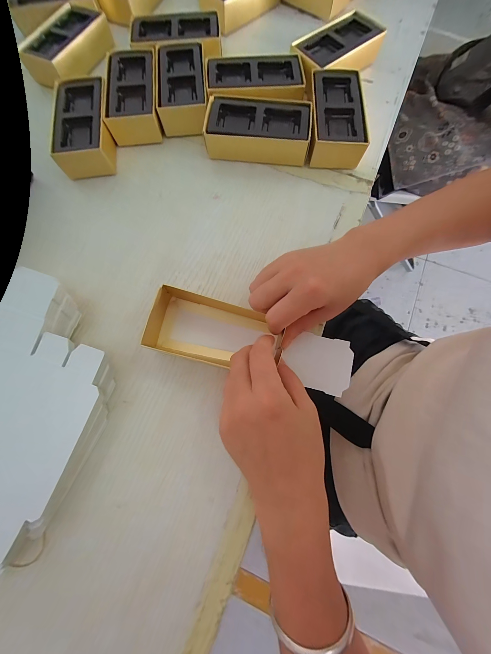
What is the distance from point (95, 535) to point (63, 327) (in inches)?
6.97

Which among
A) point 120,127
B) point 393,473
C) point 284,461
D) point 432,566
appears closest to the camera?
point 284,461

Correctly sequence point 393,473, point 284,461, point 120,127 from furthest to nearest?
1. point 120,127
2. point 393,473
3. point 284,461

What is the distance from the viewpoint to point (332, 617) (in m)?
0.146

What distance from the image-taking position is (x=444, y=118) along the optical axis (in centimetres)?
50.7

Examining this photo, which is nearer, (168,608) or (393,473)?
(168,608)

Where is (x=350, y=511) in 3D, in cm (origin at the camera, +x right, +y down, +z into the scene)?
(14.0, 24.5, 31.2)

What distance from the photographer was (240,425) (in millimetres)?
155

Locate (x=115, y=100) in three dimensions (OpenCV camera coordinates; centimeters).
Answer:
(-14.8, -25.7, 26.7)

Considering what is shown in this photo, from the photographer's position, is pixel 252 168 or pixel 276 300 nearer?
pixel 276 300

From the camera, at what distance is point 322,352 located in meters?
0.224

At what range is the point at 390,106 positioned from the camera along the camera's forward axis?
307mm

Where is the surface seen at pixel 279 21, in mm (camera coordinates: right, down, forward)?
(52, -457, 352)

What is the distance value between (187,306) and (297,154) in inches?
8.38

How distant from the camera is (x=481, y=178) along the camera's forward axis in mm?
227

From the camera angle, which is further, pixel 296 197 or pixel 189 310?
pixel 296 197

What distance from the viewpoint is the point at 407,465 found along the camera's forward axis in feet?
0.724

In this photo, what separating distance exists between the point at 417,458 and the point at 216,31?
54.2 centimetres

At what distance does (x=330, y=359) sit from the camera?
0.222m

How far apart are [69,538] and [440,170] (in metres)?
0.855

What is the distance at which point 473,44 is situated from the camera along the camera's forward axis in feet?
1.759

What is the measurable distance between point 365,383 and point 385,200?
1.895 ft

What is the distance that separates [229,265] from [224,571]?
26.5 centimetres
